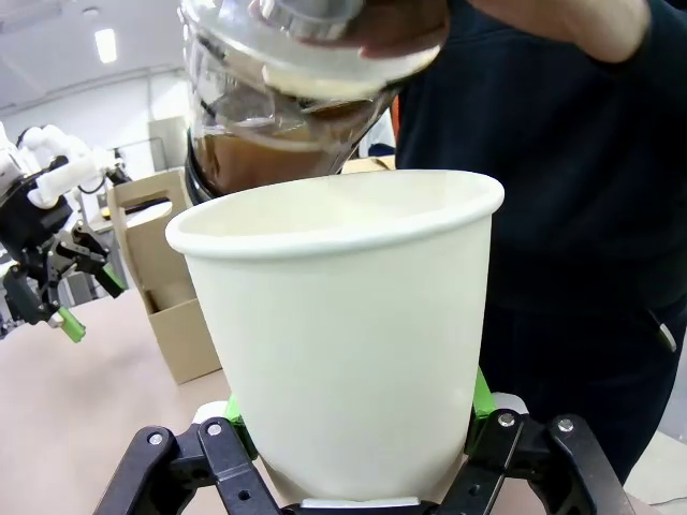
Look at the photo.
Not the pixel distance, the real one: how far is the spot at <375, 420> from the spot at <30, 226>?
about 15.9 inches
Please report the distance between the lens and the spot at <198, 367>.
about 16.2 inches
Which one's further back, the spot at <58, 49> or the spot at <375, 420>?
the spot at <58, 49>
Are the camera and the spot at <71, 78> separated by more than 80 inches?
yes
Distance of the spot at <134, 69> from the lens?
about 186.2 inches
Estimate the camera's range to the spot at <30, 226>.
about 12.0 inches
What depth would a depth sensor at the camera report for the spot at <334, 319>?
about 2.6 inches
